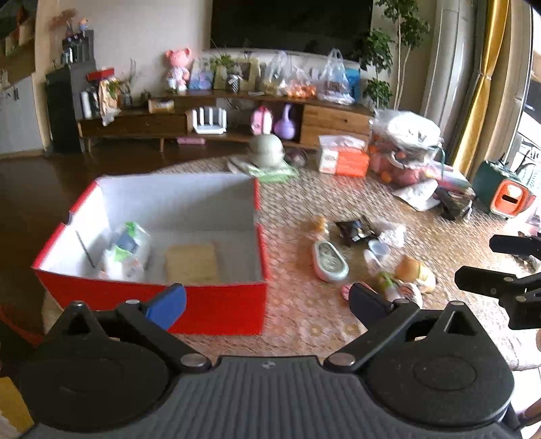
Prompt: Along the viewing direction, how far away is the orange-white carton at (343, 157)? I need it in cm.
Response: About 63.1 centimetres.

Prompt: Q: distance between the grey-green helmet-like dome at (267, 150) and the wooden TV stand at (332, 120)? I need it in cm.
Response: About 123.9 centimetres.

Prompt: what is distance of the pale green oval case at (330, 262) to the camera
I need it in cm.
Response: About 38.6 centimetres.

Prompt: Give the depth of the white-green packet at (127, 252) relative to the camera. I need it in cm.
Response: About 32.5 centimetres.

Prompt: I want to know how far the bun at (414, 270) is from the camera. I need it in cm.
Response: About 33.5 centimetres.

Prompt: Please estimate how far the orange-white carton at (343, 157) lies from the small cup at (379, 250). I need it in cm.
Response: About 30.4 centimetres.

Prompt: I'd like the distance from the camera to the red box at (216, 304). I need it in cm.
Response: About 23.9 centimetres.

